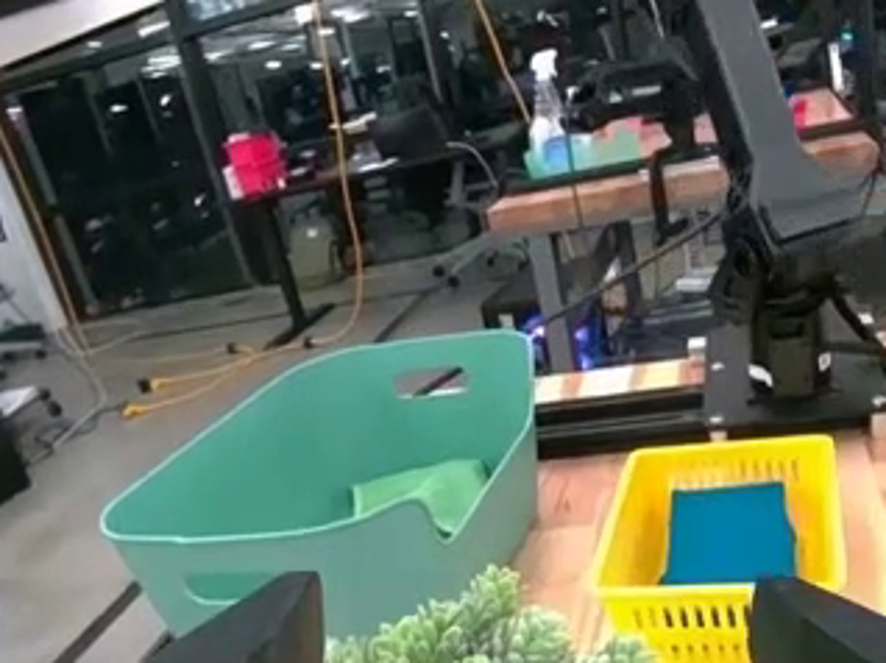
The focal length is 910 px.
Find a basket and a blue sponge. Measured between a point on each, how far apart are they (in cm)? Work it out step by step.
Basket: pixel (692, 619), depth ≈ 41.2 cm
Blue sponge: pixel (728, 519), depth ≈ 49.7 cm
Offset across the image ≈ 5.7 cm
Depth offset = 49.7 − 41.2 = 8.5 cm
Straight-line distance = √(offset across the image² + depth offset²) = √(5.7² + 8.5²) = 10.2 cm
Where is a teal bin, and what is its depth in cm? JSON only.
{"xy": [363, 435], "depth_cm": 67.6}
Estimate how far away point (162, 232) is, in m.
5.320
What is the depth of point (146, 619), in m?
2.458
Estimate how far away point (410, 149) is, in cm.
447.1
